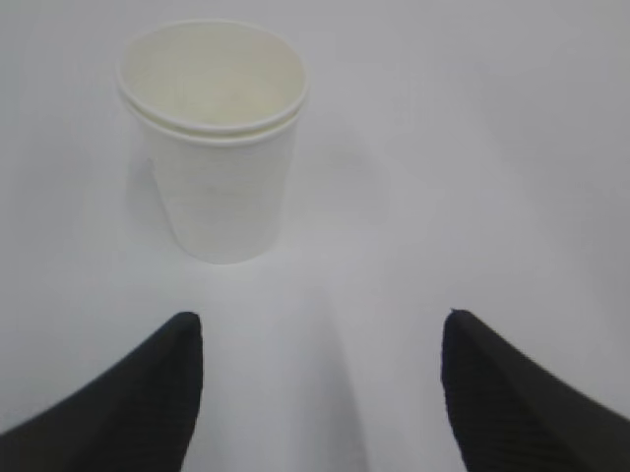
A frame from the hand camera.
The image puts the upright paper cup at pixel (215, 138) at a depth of 0.162 m.
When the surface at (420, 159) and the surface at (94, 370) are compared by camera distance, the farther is the surface at (420, 159).
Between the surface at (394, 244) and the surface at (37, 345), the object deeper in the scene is the surface at (394, 244).
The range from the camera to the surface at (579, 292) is 0.227 m.
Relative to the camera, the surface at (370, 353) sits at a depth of 0.197 m.
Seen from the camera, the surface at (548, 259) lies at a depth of 0.240 m.
